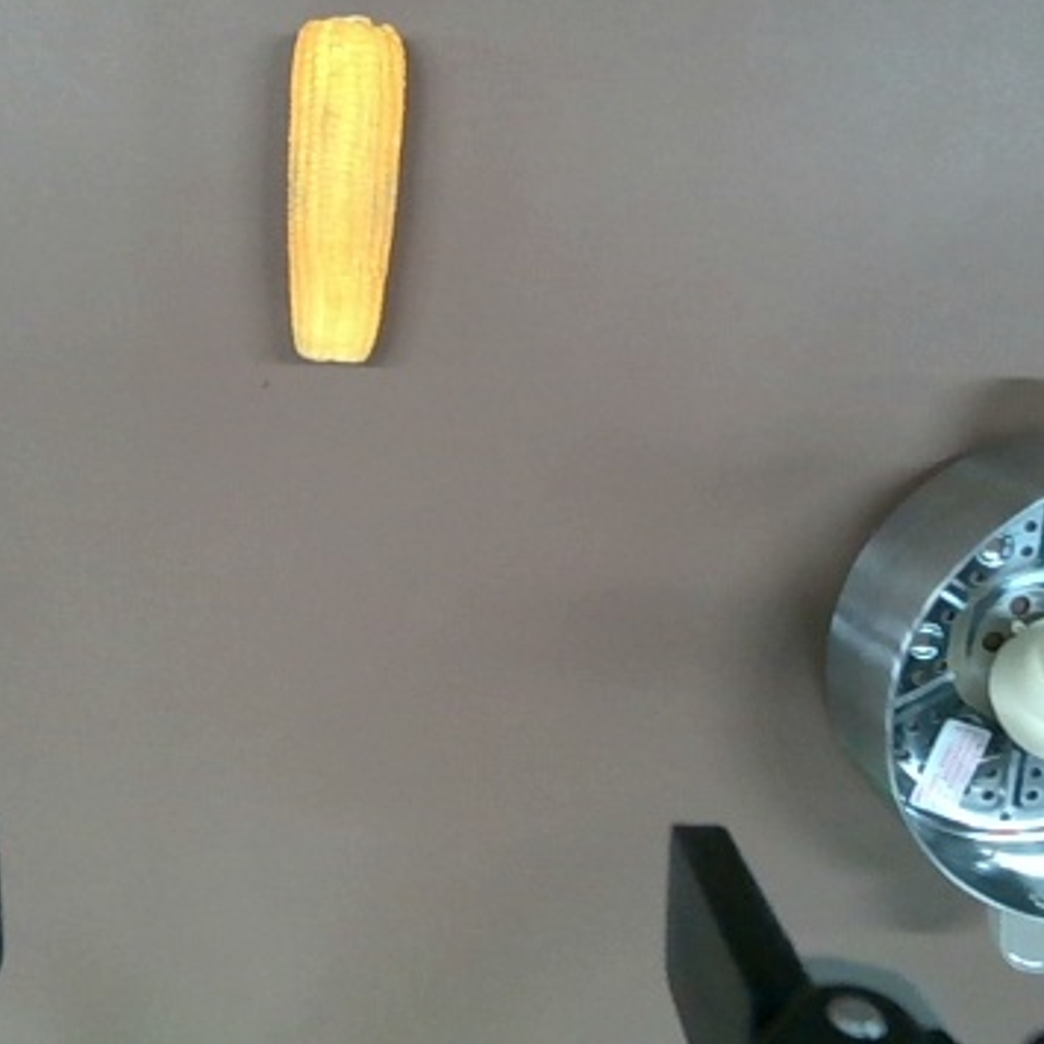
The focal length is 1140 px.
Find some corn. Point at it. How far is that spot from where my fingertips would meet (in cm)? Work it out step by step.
Where the fingertips would meet: pixel (344, 851), depth ≈ 16.4 cm
Corn: pixel (348, 63), depth ≈ 49.2 cm
Forward = object depth − fingertip depth = 49.2 − 16.4 = 32.8 cm
Right of the fingertips ≈ -2.0 cm
Down from the fingertips ≈ -22.1 cm
Total distance = √(forward² + right² + down²) = √(32.8² + (-2.0)² + (-22.1)²) = 39.6 cm
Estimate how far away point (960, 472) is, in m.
0.569
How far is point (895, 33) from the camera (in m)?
0.541
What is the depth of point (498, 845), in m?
0.631
